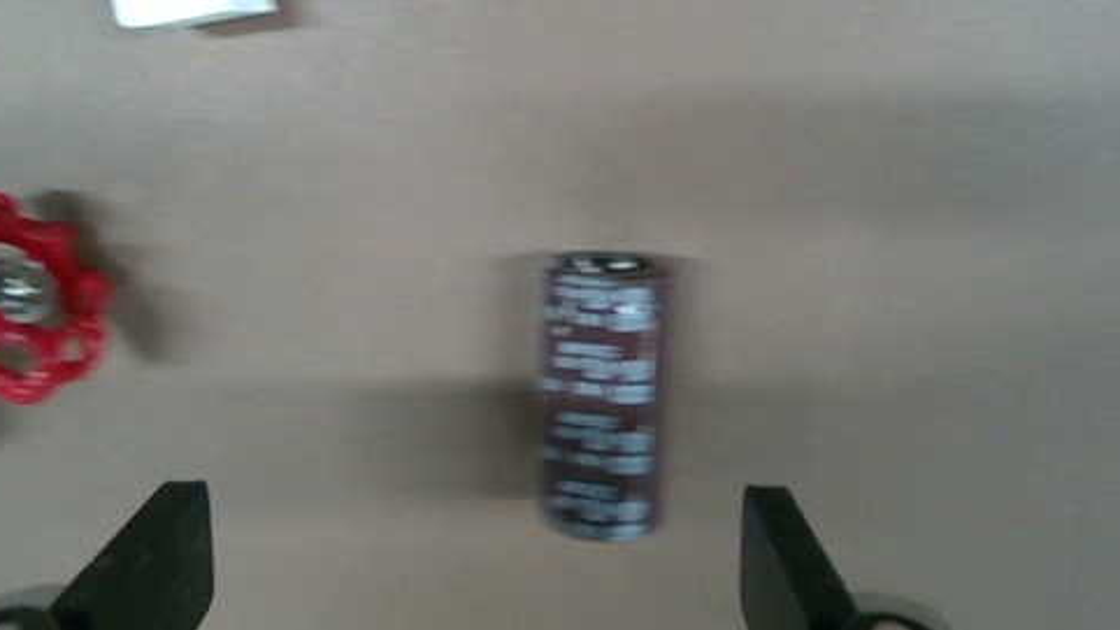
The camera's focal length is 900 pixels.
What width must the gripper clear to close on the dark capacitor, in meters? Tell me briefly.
0.027 m
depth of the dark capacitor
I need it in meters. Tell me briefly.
About 0.197 m.
